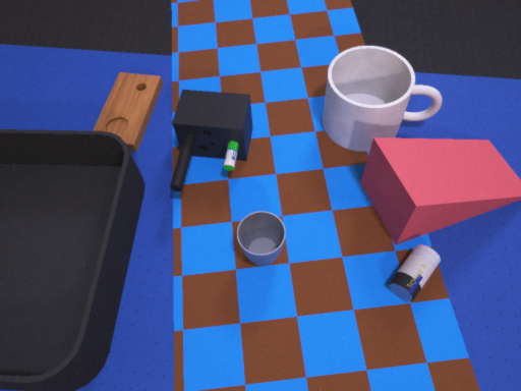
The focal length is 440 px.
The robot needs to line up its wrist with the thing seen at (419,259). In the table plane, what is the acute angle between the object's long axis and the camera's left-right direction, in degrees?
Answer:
50 degrees
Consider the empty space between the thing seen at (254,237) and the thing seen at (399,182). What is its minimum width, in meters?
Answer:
0.11 meters
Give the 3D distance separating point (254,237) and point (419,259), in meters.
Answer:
0.16 meters
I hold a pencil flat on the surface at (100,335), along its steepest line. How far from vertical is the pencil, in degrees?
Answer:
0 degrees
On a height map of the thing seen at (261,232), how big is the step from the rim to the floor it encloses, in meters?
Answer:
0.04 meters
